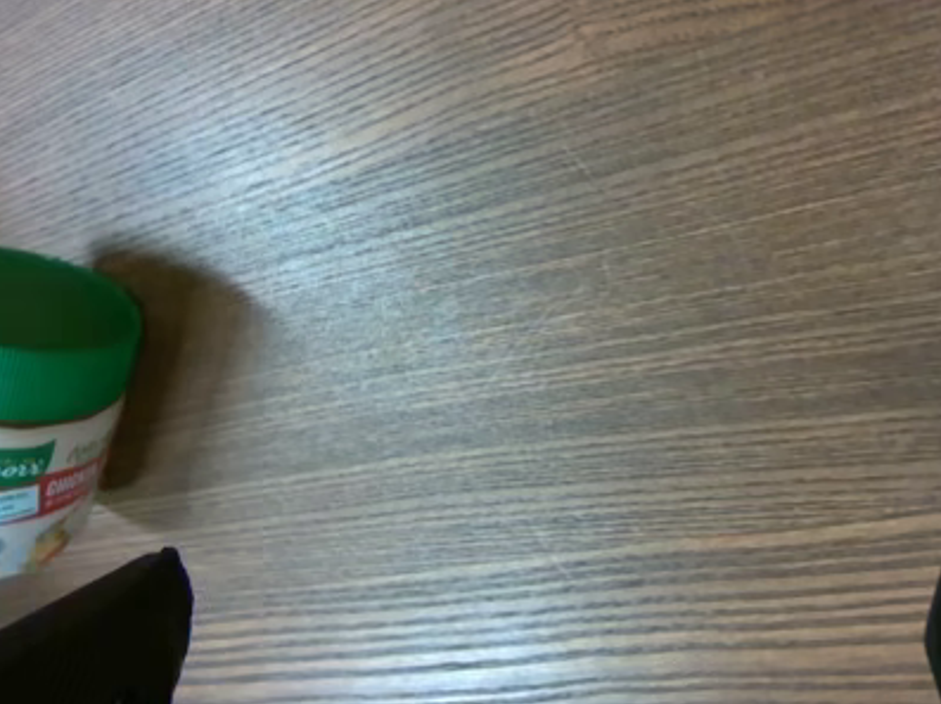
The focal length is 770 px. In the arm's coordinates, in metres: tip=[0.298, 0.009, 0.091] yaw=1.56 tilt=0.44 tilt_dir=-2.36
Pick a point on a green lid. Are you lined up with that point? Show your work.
Green lid: at (1, 337)
Spot straight below the gripper: (695, 405)
Gap right in the image ≈ -0.176 m
Gap up in the image ≈ 0.014 m
Image right, in the arm's axes = (cos(yaw), sin(yaw)) = (cos(1.56), sin(1.56)) = (0.011, 1.000)
Image up, in the arm's axes = (-sin(yaw), cos(yaw)) = (-1.000, 0.011)
Move = gap right * image right + gap up * image up = -0.176 * (0.011, 1.000) + 0.014 * (-1.000, 0.011) = (-0.016, -0.176) m
Target = tip + move = (0.298, 0.009) + (-0.016, -0.176) = (0.282, -0.167) m
Distance to move = sqrt((-0.016)^2 + (-0.176)^2) = 0.177 m
Lined up (within 0.02 m)? 0.177 >= 0.02, so no
